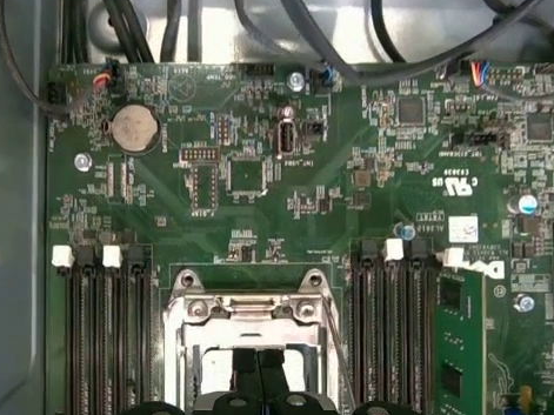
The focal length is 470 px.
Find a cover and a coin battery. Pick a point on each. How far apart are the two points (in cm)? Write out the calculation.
Cover: pixel (246, 309), depth ≈ 19.8 cm
Coin battery: pixel (137, 127), depth ≈ 20.1 cm
Difference across the image ≈ 9.1 cm
Depth difference = 20.1 − 19.8 = 0.3 cm
Straight-line distance = √(difference across the image² + depth difference²) = √(9.1² + 0.3²) = 9.1 cm
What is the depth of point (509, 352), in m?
0.20
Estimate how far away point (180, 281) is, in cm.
20.4
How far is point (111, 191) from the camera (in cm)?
20.6
